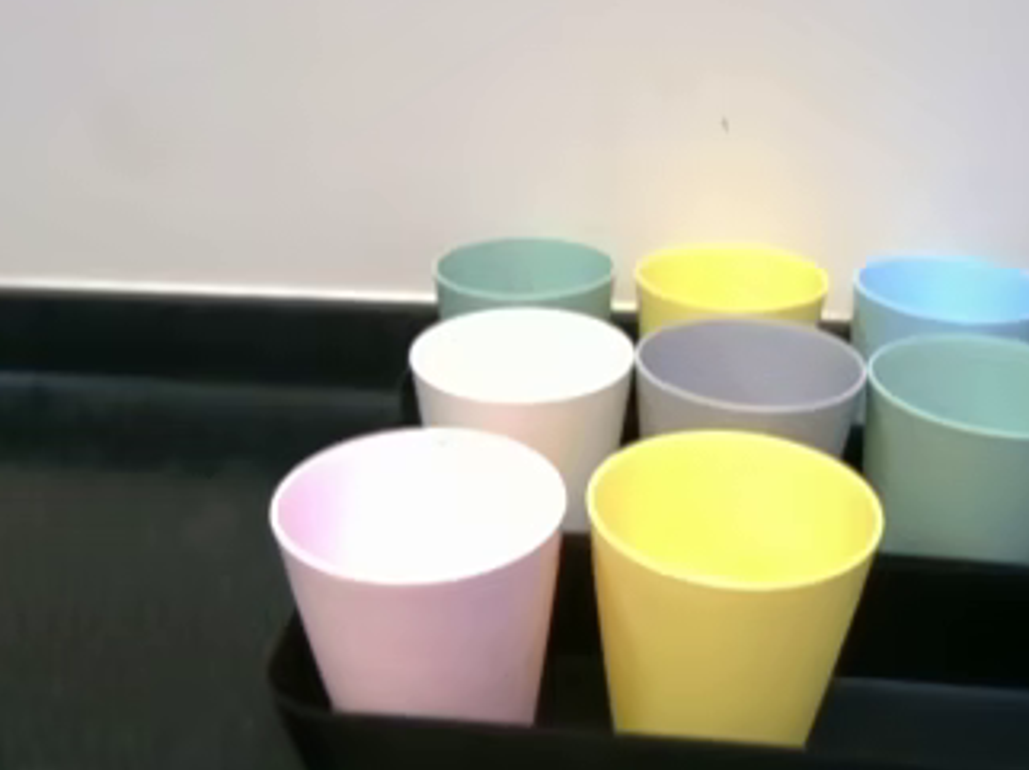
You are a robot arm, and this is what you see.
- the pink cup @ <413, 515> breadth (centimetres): 7.4
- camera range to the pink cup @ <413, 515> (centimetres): 33.4
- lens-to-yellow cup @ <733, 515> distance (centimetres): 33.7
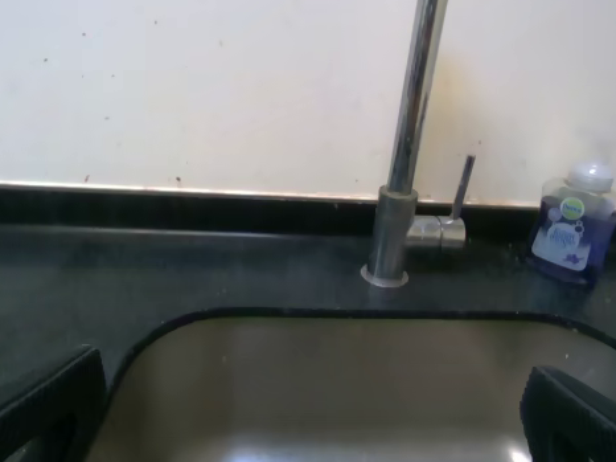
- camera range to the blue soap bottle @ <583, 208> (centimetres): 39.1
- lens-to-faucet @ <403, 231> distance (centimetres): 37.2
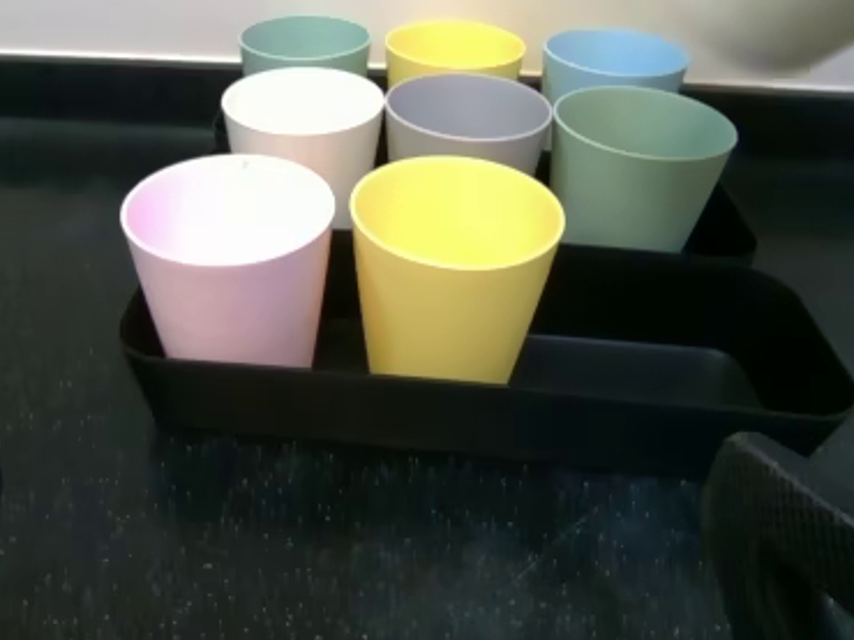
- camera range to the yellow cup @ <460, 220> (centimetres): 33.5
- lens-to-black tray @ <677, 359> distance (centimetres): 35.5
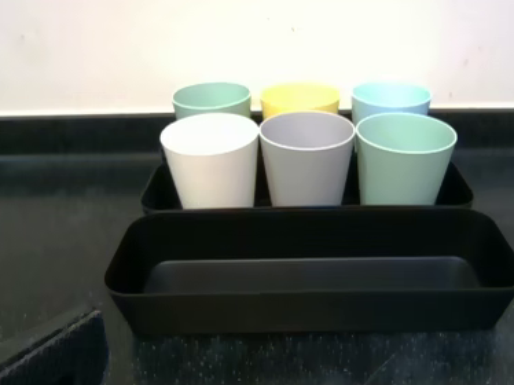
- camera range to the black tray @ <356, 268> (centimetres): 37.1
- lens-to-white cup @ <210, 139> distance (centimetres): 40.1
